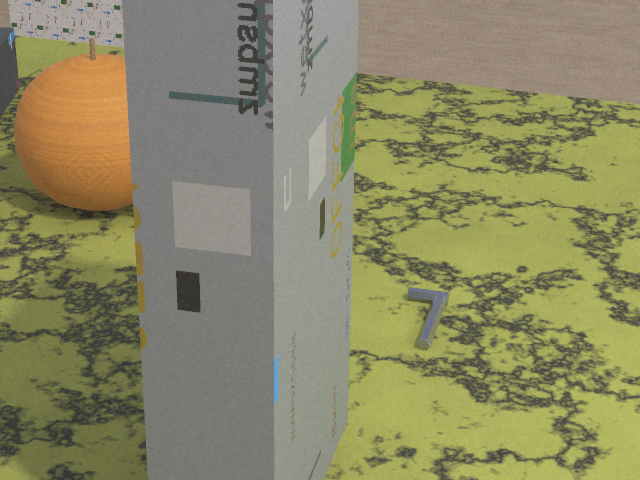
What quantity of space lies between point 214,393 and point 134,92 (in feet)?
0.28

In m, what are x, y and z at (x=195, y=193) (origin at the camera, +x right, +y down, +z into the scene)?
(-0.032, -0.012, 0.328)

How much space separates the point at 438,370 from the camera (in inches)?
19.68

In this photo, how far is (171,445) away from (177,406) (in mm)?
14

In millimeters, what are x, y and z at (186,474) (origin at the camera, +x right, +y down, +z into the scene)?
(-38, 66, 367)

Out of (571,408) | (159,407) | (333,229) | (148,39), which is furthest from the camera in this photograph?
(571,408)

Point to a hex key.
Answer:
(433, 313)

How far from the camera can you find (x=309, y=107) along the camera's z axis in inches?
13.82

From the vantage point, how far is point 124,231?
60.9 cm

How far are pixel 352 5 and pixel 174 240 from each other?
102 millimetres

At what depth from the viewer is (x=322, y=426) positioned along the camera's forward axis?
42.1cm

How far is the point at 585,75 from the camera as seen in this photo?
345.9 cm

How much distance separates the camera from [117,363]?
502 millimetres

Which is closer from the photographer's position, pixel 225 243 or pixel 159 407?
pixel 225 243

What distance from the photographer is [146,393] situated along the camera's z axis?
35.9 centimetres

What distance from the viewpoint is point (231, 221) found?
0.33 meters

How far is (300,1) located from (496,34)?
354.2cm

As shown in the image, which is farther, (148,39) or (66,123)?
(66,123)
